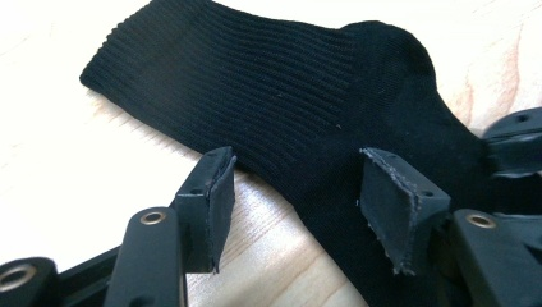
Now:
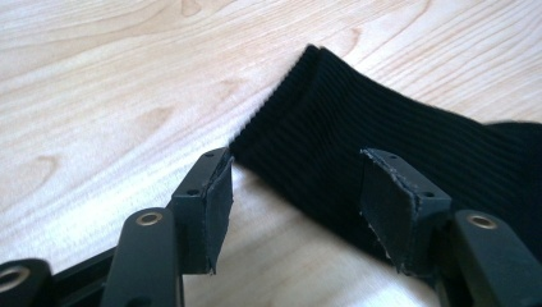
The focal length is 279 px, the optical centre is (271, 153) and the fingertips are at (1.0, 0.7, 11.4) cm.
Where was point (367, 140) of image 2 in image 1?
[213, 140]
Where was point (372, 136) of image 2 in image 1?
[235, 131]
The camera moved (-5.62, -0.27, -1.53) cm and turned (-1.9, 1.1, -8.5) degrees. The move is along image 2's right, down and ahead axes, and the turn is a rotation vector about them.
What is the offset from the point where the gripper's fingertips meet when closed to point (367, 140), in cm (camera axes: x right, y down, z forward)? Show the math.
In image 1: (213, 140)
Lens distortion: small
With the camera's turn undone = (213, 140) rotated by (1.9, -1.1, 8.5) degrees = (211, 122)
Parallax in x = 211 - 367 = -156 px
Pixels from centre = 211 - 271 = -60 px
Depth = (focal length * move right - pixels from centre * move ahead) / parallax = (279 * (-5.62) - (-60) * (-1.53)) / (-156) = (-1567.98 - 91.8) / (-156) = -1659.78 / (-156) = 10.6 cm
Right of the camera = (x - centre x) * depth / focal length = (367 - 271) * 10.6 / 279 = 3.6 cm
Down from the camera = (y - centre y) * depth / focal length = (140 - 153) * 10.6 / 279 = -0.5 cm
From the fingertips = (right, down, depth) - fingertips = (3.6, -0.5, 10.6) - (1.0, 0.7, 11.4) = (2.6, -1.2, -0.8) cm
Between the fingers? maybe
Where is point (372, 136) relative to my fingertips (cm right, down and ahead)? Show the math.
In image 1: (235, 131)
Lens distortion: small
With the camera's turn undone = (235, 131) rotated by (1.9, -1.1, 8.5) degrees = (234, 116)
Parallax in x = 234 - 372 = -138 px
Pixels from centre = 234 - 271 = -37 px
Depth = (focal length * move right - pixels from centre * move ahead) / parallax = (279 * (-5.62) - (-37) * (-1.53)) / (-138) = (-1567.98 - 56.61) / (-138) = -1624.59 / (-138) = 11.8 cm
Right of the camera = (x - centre x) * depth / focal length = (372 - 271) * 11.8 / 279 = 4.3 cm
Down from the camera = (y - centre y) * depth / focal length = (136 - 153) * 11.8 / 279 = -0.7 cm
From the fingertips = (right, down, depth) - fingertips = (4.3, -0.7, 11.8) - (1.0, 0.7, 11.4) = (3.3, -1.4, 0.4) cm
Between the fingers? maybe
